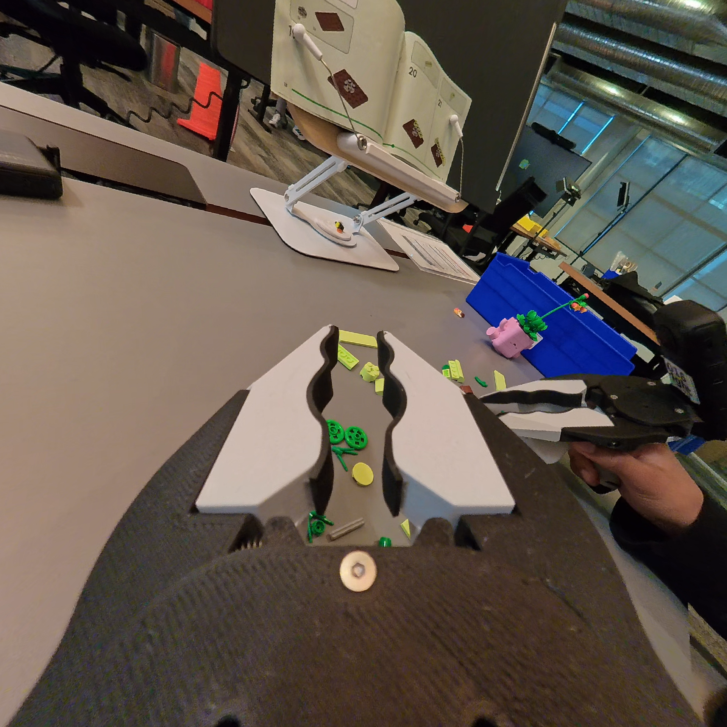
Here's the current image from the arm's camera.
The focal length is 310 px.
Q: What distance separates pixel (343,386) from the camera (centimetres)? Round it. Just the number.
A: 26
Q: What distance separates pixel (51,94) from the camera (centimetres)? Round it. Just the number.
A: 142
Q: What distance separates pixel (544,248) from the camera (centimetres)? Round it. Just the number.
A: 421
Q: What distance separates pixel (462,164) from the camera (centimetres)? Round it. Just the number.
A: 42
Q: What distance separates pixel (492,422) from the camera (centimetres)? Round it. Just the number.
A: 8
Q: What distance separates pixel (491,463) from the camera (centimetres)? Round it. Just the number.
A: 7
